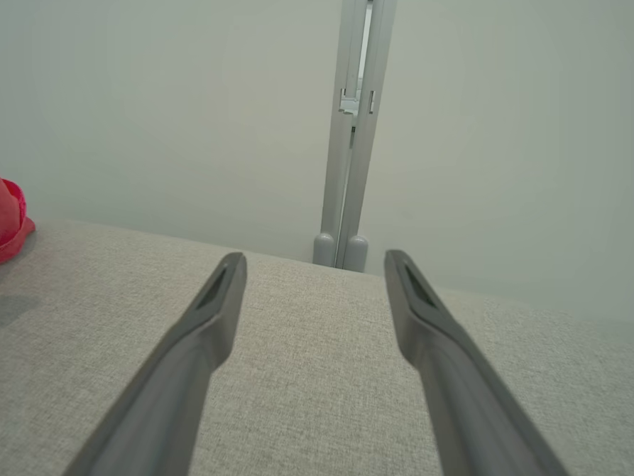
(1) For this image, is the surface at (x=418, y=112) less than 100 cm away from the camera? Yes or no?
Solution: yes
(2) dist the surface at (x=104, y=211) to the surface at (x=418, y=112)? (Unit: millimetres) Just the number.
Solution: 631
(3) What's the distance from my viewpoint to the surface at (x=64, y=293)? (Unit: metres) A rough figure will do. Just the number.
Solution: 0.26
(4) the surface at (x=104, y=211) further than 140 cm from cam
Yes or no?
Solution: no
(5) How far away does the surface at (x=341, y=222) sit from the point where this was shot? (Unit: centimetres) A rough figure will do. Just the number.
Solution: 62
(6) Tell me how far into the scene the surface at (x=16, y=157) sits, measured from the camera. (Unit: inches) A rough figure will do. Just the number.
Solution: 26
